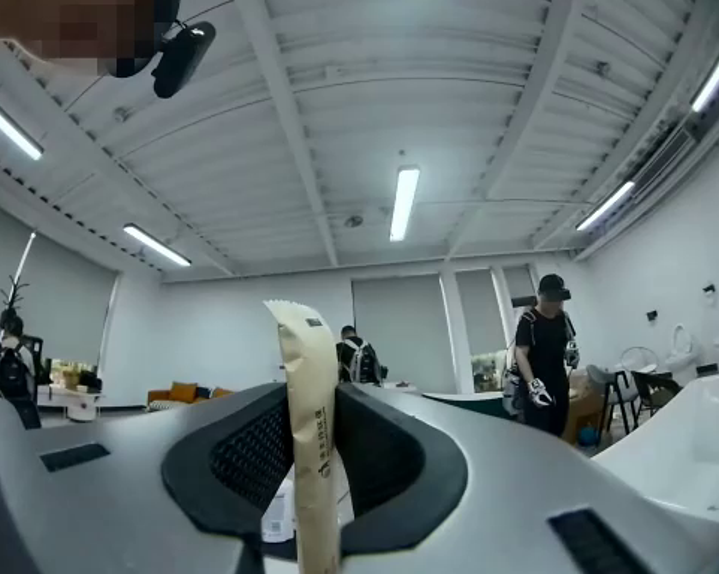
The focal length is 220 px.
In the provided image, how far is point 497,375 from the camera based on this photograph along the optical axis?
350.3 centimetres

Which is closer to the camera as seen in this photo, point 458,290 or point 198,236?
point 198,236

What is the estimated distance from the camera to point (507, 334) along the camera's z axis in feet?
11.81

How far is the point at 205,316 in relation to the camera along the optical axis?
3677 mm

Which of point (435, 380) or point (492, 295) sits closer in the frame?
point (435, 380)

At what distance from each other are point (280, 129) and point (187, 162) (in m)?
1.01

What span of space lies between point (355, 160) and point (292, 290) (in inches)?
100.27

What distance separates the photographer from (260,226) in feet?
9.15

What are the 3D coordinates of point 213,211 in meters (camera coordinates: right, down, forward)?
(-1.799, -0.938, 2.339)

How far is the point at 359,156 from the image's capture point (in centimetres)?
192.1

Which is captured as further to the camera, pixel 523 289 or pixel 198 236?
pixel 523 289

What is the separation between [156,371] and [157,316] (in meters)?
1.17

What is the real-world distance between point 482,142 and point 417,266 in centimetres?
236.4

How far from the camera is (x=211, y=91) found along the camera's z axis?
107.4cm

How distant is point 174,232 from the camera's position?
2308 millimetres

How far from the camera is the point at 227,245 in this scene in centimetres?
314.0

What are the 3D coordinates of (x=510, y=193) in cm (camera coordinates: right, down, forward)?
(196.9, -114.7, 257.5)

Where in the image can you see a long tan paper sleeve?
(314, 393)
